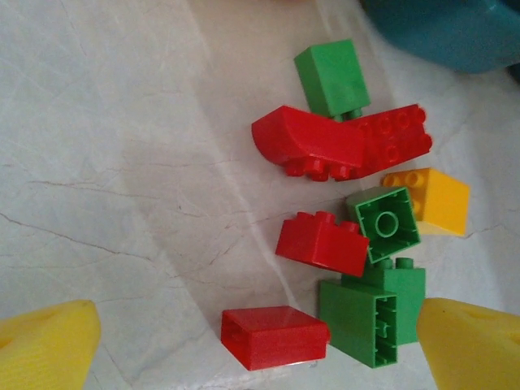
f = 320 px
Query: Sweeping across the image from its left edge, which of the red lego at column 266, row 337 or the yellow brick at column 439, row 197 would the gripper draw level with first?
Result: The red lego.
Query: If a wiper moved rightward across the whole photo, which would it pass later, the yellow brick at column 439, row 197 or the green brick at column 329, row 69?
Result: The yellow brick.
